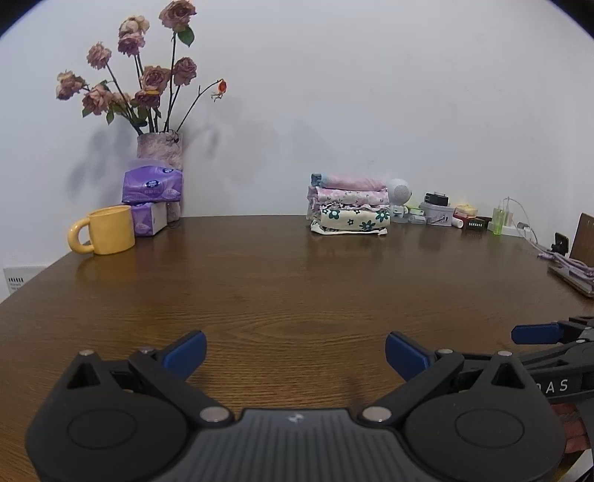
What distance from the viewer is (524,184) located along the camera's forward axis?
87.7cm

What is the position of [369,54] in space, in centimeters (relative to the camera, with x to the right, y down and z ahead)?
(22.7, -67.0, 65.1)

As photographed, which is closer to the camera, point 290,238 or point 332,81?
point 290,238

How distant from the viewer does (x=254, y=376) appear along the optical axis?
0.195 metres

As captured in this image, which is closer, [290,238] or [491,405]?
[491,405]

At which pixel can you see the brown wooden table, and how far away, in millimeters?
[282,289], 334 millimeters

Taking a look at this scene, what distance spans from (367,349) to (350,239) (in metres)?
0.373

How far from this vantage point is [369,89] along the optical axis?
698mm

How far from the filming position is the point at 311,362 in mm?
214

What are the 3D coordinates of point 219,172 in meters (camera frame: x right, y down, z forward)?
(-0.223, -0.276, 0.738)

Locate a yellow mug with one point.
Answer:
(106, 231)

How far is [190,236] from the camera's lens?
54.7 centimetres

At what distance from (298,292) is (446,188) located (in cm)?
79.9

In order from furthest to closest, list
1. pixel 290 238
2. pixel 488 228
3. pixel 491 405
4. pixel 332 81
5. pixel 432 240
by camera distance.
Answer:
pixel 488 228 > pixel 332 81 > pixel 432 240 > pixel 290 238 > pixel 491 405

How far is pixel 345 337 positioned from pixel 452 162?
0.875m

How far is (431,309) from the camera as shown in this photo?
29.7cm

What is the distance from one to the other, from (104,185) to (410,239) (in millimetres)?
889

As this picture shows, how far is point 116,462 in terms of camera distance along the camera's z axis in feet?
0.121

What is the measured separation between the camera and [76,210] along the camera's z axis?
68.5cm
